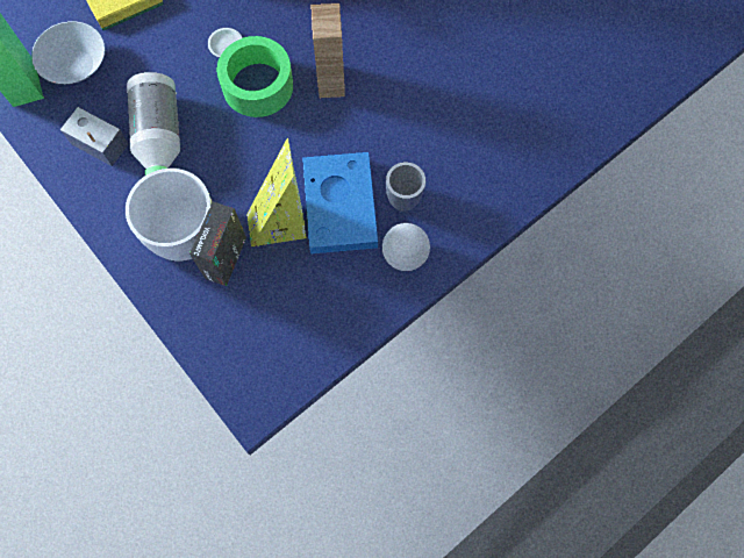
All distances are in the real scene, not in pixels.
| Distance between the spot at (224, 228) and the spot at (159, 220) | 16.0 cm |
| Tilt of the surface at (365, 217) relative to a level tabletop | 0 deg |
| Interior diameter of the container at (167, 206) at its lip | 10.0 cm |
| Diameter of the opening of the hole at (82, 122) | 1.5 cm |
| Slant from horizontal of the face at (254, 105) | 89 deg |
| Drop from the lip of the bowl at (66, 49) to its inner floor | 3.4 cm |
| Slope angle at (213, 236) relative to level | 0 deg |
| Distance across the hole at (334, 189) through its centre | 4.1 cm |
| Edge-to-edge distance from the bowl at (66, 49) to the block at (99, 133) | 4.4 cm |
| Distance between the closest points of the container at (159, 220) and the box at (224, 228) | 0.6 cm |
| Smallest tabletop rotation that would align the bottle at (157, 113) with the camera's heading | 9 deg |
